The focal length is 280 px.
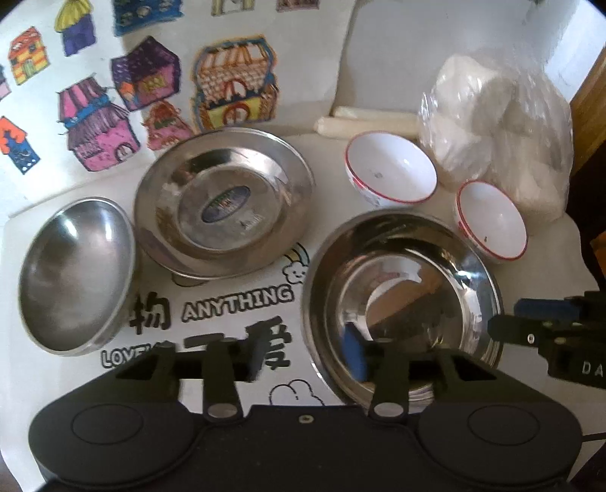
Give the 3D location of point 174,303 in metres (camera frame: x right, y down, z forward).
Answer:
(-0.107, 0.036, 0.211)

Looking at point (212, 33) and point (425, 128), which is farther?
point (425, 128)

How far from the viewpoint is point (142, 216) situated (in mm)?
214

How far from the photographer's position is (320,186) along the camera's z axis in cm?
27.0

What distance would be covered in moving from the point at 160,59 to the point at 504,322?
1.101 feet

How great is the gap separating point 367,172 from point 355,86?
0.334ft

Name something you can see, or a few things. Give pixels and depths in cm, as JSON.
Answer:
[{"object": "printed tablecloth", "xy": [234, 302], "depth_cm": 21.6}, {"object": "small steel bowl", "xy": [75, 271], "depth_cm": 18.1}, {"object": "large steel basin", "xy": [402, 298], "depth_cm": 21.8}, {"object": "steel plate", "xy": [223, 200], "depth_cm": 25.5}]

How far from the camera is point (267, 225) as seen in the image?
0.802 ft

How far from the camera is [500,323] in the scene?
0.157 m

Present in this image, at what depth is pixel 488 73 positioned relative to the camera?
0.168 m

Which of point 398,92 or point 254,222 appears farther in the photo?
point 398,92

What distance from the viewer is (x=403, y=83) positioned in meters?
0.268

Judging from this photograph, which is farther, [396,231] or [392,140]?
[392,140]

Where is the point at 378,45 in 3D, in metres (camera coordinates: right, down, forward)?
(0.074, -0.216, 0.219)

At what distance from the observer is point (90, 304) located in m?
0.174

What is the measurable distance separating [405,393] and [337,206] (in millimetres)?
215

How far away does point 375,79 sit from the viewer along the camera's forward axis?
25.9cm

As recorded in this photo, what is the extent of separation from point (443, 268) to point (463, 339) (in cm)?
6.4
